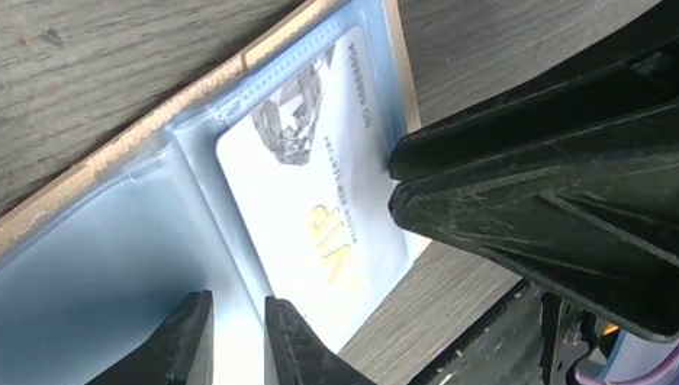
<question>How far into the scene is the spot at pixel x=274, y=73, counting from the camera? Reply in plain English.</question>
<answer>About 5.8 in.</answer>
<question>From this vantage point, how far off is the spot at pixel x=212, y=15? Reply in plain English.</question>
<answer>Somewhere near 5.5 in.</answer>
<question>What's the distance to the spot at pixel x=305, y=336 from the camera position? Reply in plain English.</question>
<answer>4.5 in, roughly.</answer>
<question>From the camera, how far is the spot at pixel x=449, y=262? Reply in plain English.</question>
<answer>The camera is 10.1 in from the spot at pixel x=449, y=262.</answer>
<question>How far off is the spot at pixel x=449, y=262 from the spot at pixel x=581, y=67? Reply in plain English.</question>
<answer>~4.0 in</answer>
<question>Which one is more in the foreground, the spot at pixel x=581, y=67 or the spot at pixel x=70, y=288? Reply in plain English.</question>
<answer>The nearer one is the spot at pixel x=70, y=288.</answer>
